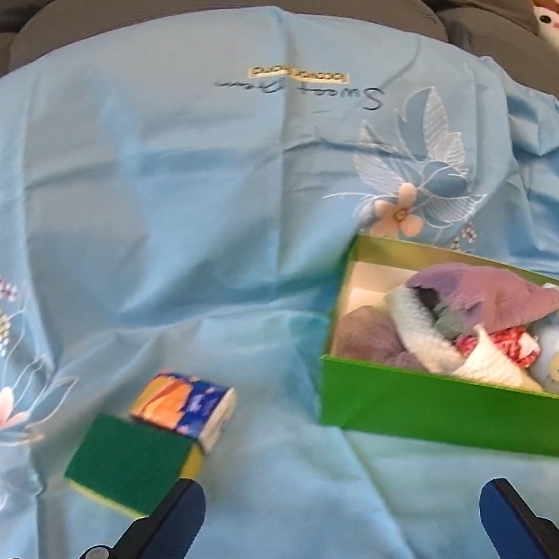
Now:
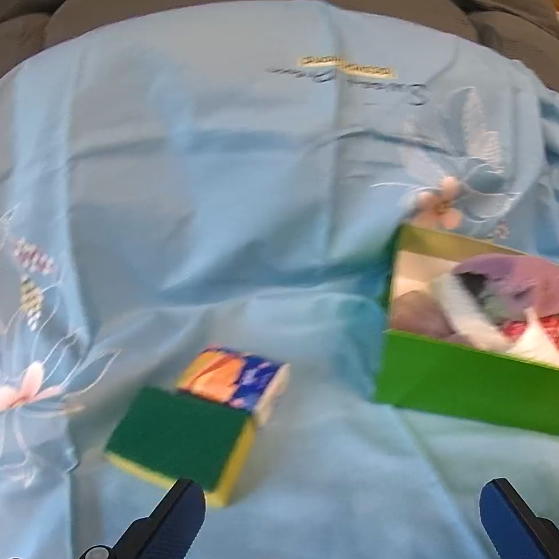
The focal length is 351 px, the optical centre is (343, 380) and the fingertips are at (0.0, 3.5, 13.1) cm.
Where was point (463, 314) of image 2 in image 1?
[414, 330]
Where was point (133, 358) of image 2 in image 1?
[89, 386]
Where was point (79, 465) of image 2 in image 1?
[45, 490]
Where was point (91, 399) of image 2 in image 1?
[50, 428]
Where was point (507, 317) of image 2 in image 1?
[460, 332]
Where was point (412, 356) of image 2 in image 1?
[355, 380]
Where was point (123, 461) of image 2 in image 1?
[82, 487]
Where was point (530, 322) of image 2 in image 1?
[480, 339]
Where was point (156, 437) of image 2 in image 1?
[109, 465]
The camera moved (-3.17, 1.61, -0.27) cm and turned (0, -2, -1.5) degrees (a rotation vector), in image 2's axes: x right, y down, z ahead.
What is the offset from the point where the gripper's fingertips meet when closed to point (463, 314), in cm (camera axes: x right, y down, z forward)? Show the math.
In image 1: (414, 330)
Lens distortion: too large to triangulate
Estimated depth ≈ 27.5 cm
Right of the camera ≈ 9.9 cm
Down from the camera ≈ -5.5 cm
Offset = (right, down, depth) − fingertips = (9.9, -5.5, 27.5) − (0.0, 3.5, 13.1) = (9.9, -9.0, 14.4) cm
Would the fingertips close on that exact spot? no
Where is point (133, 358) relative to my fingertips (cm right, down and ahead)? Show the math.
In image 1: (89, 386)
Lens distortion: too large to triangulate
Estimated depth ≈ 24.0 cm
Right of the camera ≈ -16.5 cm
Down from the camera ≈ -1.7 cm
Offset = (right, down, depth) − fingertips = (-16.5, -1.7, 24.0) − (0.0, 3.5, 13.1) = (-16.5, -5.2, 10.9) cm
Would the fingertips close on that exact spot? no
